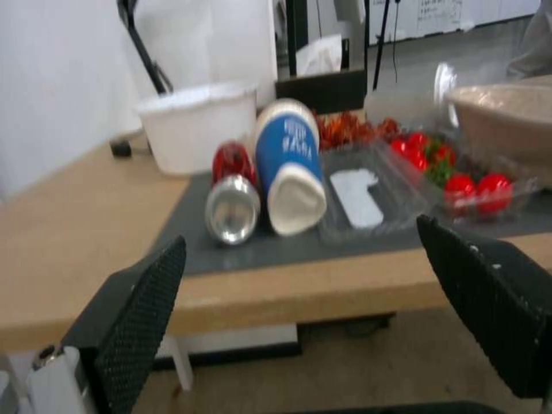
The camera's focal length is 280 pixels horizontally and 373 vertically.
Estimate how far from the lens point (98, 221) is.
40.0 cm
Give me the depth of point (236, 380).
106.5 cm
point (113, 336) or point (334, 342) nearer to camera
point (113, 336)
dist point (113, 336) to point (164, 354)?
118.5 cm
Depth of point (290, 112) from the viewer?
33.2 cm
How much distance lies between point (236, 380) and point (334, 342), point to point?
40.9 cm
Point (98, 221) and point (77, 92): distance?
57.2 cm
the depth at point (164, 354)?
111.6 cm
